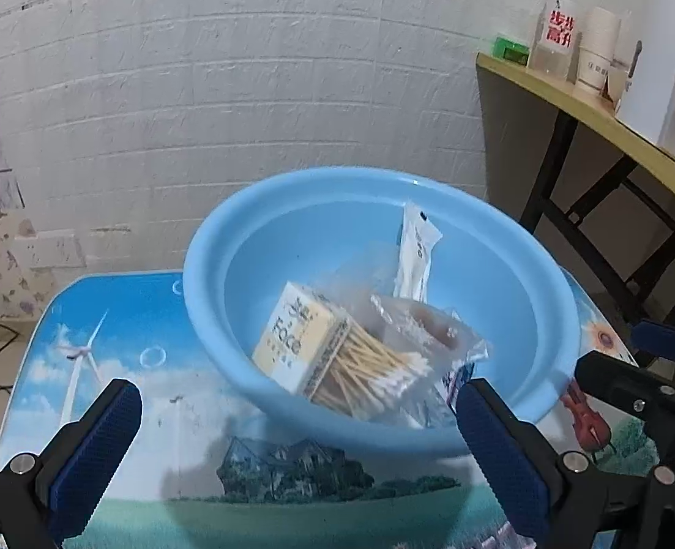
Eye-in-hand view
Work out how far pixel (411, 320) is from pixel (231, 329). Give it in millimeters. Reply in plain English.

A straight line from pixel (411, 320) to pixel (231, 329) would be 103 mm long.

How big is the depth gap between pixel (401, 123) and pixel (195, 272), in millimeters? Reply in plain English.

Pixel (401, 123) is more remote from the camera than pixel (195, 272) by 447 mm.

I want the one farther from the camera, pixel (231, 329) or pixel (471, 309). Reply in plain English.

When pixel (231, 329) and pixel (471, 309) are compared by camera distance, the farther is pixel (471, 309).

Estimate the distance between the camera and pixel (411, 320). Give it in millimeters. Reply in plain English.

The distance between the camera and pixel (411, 320) comes out to 214 mm.

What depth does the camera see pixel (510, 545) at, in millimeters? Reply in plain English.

The estimated depth of pixel (510, 545) from the camera is 177 mm.

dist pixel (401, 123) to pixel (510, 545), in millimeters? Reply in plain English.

The segment joining pixel (401, 123) and pixel (510, 545) has a length of 648 mm.

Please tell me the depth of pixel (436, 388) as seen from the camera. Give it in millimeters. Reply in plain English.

The camera depth at pixel (436, 388) is 209 mm.

